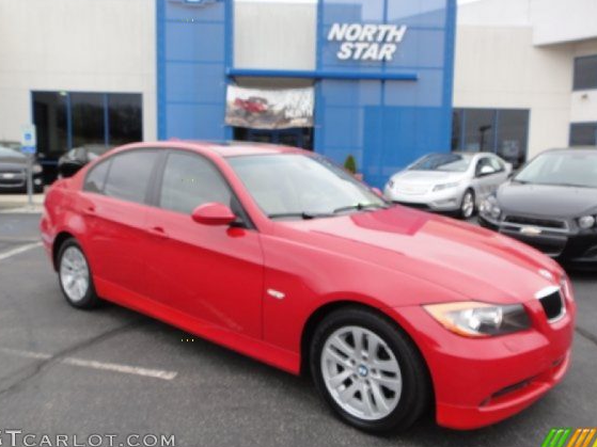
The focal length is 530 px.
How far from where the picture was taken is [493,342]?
2.56 meters

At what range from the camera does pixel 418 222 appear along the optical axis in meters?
3.76

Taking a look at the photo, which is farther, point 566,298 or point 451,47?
point 451,47

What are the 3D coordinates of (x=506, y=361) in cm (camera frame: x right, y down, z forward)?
(100, 66, 255)

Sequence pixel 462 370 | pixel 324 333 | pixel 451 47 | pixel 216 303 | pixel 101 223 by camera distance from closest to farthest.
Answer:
pixel 462 370
pixel 324 333
pixel 216 303
pixel 101 223
pixel 451 47

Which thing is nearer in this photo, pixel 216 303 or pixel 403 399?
pixel 403 399

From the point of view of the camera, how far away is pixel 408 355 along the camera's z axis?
2.64 meters

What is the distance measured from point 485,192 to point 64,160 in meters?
12.2

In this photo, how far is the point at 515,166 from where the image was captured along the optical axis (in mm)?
21824

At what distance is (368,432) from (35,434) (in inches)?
70.3

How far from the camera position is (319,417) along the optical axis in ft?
9.96

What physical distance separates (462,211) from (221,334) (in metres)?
8.68

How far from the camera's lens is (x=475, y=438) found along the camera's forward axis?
2.85m

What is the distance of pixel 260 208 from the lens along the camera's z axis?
11.2 feet

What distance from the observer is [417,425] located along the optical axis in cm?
296

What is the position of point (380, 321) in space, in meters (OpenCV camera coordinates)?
(0.42, 0.50, 2.72)

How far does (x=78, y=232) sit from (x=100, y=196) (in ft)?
1.28

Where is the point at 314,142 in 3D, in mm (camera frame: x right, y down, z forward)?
(534, -2695, 17703)

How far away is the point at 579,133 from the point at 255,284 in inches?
858

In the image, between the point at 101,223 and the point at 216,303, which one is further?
the point at 101,223

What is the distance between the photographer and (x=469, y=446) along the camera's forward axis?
279 cm

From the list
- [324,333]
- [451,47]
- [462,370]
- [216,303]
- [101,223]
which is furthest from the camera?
[451,47]

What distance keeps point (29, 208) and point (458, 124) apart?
15.9 m
